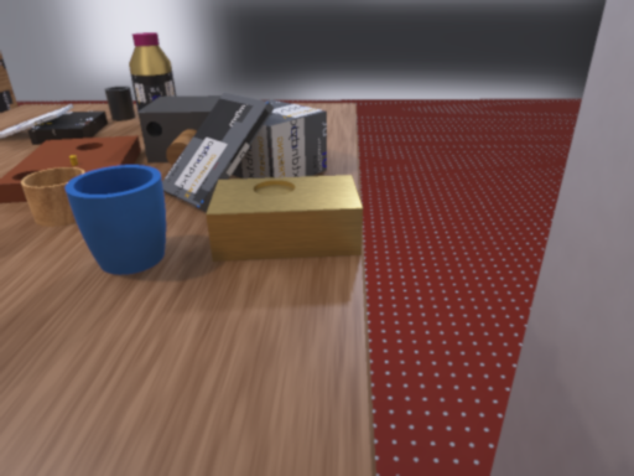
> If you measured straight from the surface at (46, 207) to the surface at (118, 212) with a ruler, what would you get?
5 inches
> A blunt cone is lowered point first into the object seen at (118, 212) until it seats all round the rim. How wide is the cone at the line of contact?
2 inches
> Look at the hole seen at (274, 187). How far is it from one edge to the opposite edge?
1 inch
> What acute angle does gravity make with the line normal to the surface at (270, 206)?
2°
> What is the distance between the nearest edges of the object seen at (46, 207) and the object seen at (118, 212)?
2 inches
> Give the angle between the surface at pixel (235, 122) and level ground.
41°
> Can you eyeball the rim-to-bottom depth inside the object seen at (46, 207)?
1 inch
